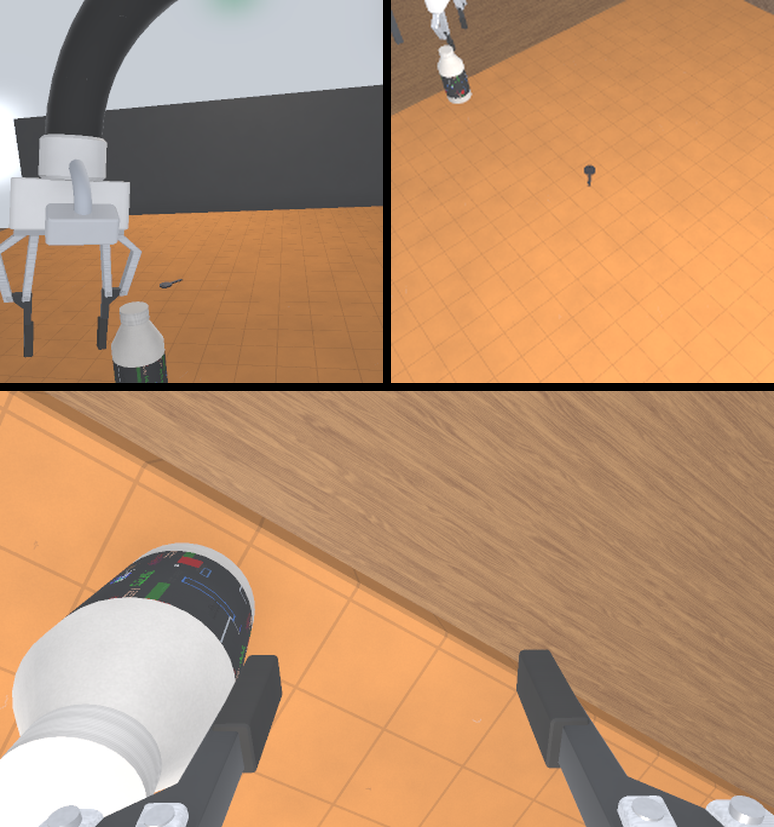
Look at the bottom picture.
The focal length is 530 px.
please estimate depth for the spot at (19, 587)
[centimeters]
21.1 cm
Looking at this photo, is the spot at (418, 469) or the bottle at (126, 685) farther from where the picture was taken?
the spot at (418, 469)
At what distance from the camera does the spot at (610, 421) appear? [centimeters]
119.2 cm
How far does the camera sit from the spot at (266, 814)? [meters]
0.263 m
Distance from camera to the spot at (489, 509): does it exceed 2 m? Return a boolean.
false
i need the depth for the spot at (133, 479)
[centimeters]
20.5 cm
